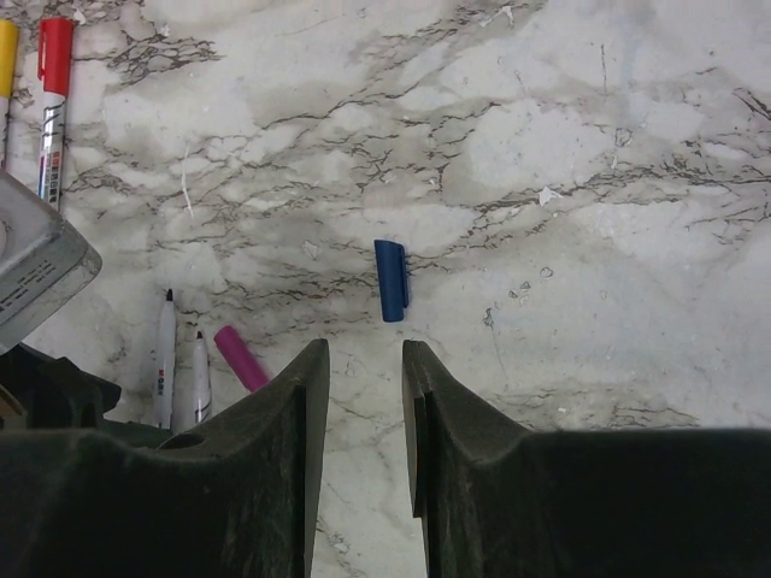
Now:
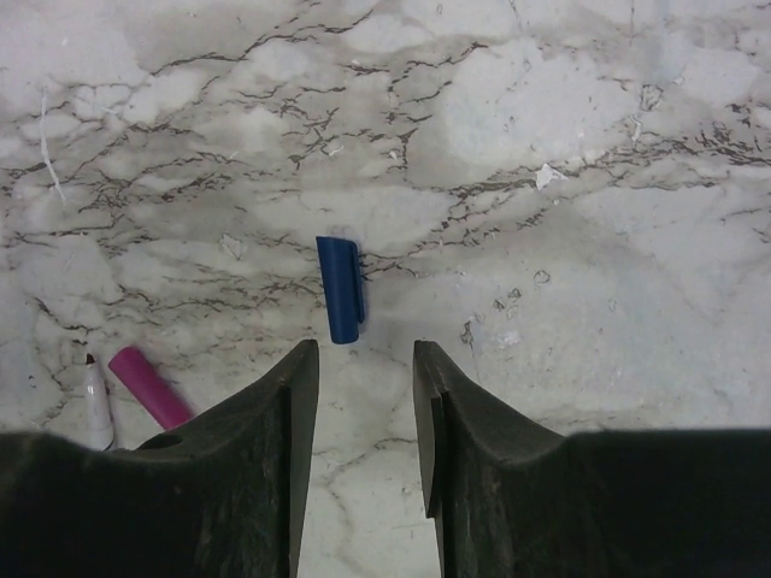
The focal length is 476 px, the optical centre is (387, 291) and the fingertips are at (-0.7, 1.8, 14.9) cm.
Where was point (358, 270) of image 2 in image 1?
[404, 267]
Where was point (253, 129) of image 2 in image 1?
[331, 165]
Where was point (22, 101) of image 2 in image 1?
[173, 149]
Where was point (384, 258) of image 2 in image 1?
[425, 258]
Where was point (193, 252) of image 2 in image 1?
[282, 254]
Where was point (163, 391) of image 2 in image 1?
[250, 364]
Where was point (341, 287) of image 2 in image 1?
[391, 280]
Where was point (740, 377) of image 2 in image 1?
[714, 355]
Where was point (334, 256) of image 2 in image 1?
[387, 256]
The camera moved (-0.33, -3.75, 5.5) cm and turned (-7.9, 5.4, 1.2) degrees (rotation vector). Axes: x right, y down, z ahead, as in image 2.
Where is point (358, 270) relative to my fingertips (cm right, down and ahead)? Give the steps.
Match in image 1: (404, 267)
Lens distortion: small
With the camera's turn undone = (404, 267) rotated by (7.9, -5.4, -1.2) degrees = (358, 200)
Shift in y = 200 − 270 = -70 px
Pixels from centre = 200 − 291 = -91 px
Depth = (focal length × move down − pixels from centre × move ahead) ÷ shift = (476 × (-3.75) − (-91) × 5.5) ÷ (-70) = (-1785 − (-500.5)) ÷ (-70) = -1284.5 ÷ (-70) = 18.4 cm
Right of the camera = (x − centre x) × depth ÷ focal length = (358 − 387) × 18.4 ÷ 476 = -1.1 cm
Down from the camera = (y − centre y) × depth ÷ focal length = (270 − 291) × 18.4 ÷ 476 = -0.8 cm
From the fingertips = (right, down, depth) − fingertips = (-1.1, -0.8, 18.4) − (-0.7, 1.8, 14.9) = (-0.4, -2.6, 3.5) cm
Is that point where the fingertips would close? no
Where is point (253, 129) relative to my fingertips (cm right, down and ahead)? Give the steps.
Match in image 1: (331, 165)
Lens distortion: small
With the camera's turn undone = (331, 165) rotated by (7.9, -5.4, -1.2) degrees = (277, 91)
Shift in y = 91 − 129 = -38 px
Pixels from centre = 91 − 291 = -200 px
Depth = (focal length × move down − pixels from centre × move ahead) ÷ shift = (476 × (-3.75) − (-200) × 5.5) ÷ (-38) = (-1785 − (-1100)) ÷ (-38) = -685 ÷ (-38) = 18.0 cm
Right of the camera = (x − centre x) × depth ÷ focal length = (253 − 387) × 18.0 ÷ 476 = -5.1 cm
Down from the camera = (y − centre y) × depth ÷ focal length = (129 − 291) × 18.0 ÷ 476 = -6.1 cm
From the fingertips = (right, down, depth) − fingertips = (-5.1, -6.1, 18.0) − (-0.7, 1.8, 14.9) = (-4.4, -7.9, 3.1) cm
Is that point where the fingertips would close? no
